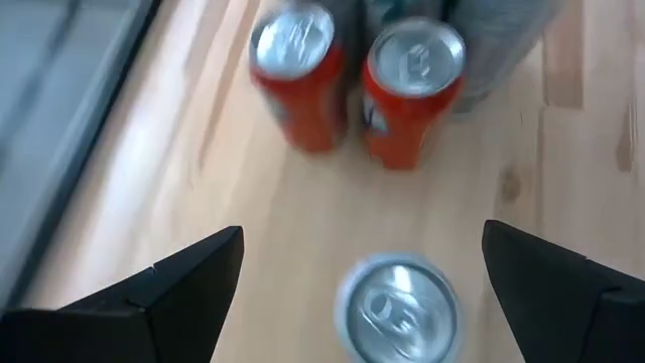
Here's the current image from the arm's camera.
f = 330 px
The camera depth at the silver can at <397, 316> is 0.155 m.
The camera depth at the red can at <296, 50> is 0.208 m.
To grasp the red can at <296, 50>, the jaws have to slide left.
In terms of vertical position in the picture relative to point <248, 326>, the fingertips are further up.
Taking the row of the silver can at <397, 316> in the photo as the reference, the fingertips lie above it.
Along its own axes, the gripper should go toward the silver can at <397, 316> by 0.024 m right and 0.056 m down.
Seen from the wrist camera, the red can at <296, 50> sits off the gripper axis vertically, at 0.064 m up.
